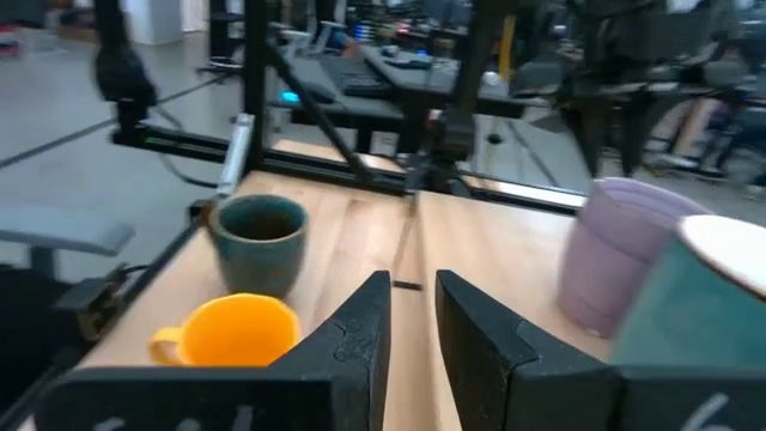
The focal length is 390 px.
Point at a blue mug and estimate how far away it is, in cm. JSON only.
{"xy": [256, 225], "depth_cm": 45.8}
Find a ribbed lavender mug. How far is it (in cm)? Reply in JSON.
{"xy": [631, 214], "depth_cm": 24.3}
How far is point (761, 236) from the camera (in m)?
0.202
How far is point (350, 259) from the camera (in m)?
0.573
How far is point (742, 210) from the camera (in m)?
3.355
